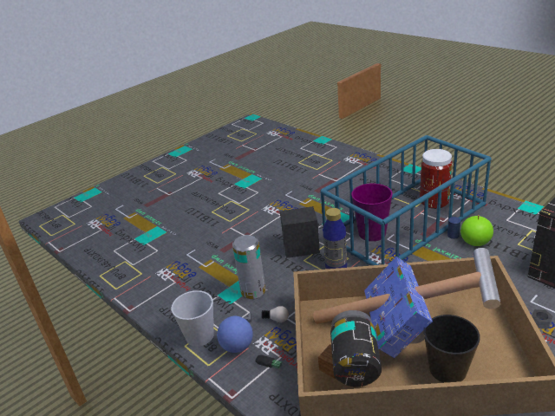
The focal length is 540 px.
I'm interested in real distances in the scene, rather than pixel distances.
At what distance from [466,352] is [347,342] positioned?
0.186m

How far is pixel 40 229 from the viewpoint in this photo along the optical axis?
146.1cm

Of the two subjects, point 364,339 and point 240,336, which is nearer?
point 364,339

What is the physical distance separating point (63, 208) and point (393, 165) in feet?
3.108

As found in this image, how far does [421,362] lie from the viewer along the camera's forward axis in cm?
95.1

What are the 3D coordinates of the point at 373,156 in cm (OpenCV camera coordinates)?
(28.5, -15.3, 161.7)

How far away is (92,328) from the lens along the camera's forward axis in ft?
8.167

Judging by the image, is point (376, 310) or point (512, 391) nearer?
point (512, 391)

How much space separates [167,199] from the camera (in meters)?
1.524

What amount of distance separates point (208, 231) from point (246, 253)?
0.321 metres

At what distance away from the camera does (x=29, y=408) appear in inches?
84.15

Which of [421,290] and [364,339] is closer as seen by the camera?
[364,339]

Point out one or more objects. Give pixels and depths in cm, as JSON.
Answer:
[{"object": "box", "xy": [398, 308], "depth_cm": 93.6}, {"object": "jar", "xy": [435, 175], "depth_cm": 129.6}, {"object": "cup", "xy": [378, 210], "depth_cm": 120.6}, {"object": "bulb", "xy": [276, 314], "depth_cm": 105.6}]

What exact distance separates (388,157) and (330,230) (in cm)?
30.3

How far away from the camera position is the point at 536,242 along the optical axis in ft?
3.474

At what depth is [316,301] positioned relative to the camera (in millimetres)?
1110

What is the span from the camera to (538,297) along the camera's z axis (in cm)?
105.9

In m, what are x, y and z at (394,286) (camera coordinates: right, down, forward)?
(0.212, 0.142, 0.987)
